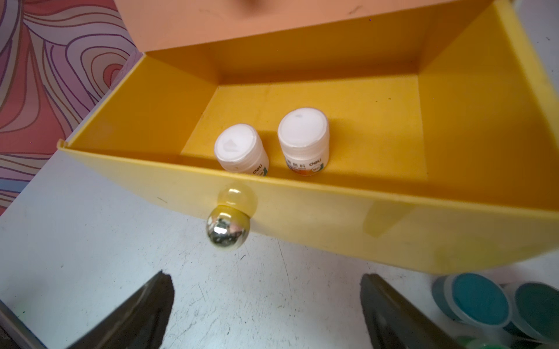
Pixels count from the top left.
I'd like to know how much farther point (x=57, y=79) is than point (x=199, y=330) from where the camera is.
299 mm
What is the depth value of point (x=138, y=306)?
72 mm
Compare the depth of point (x=492, y=60) and point (x=361, y=144); which is closer to the camera?
point (x=492, y=60)
